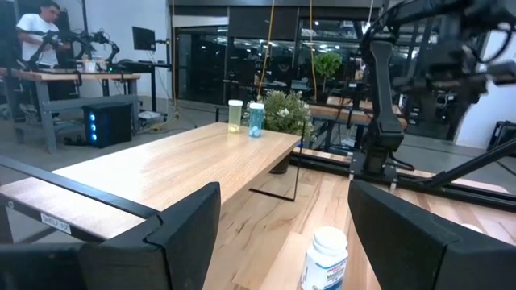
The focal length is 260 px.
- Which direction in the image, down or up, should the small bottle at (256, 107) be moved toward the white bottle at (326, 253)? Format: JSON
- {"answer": "down"}
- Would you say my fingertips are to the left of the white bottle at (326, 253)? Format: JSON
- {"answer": true}
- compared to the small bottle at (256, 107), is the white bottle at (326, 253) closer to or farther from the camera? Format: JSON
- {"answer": "closer"}
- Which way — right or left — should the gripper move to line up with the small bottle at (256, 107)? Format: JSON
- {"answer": "left"}
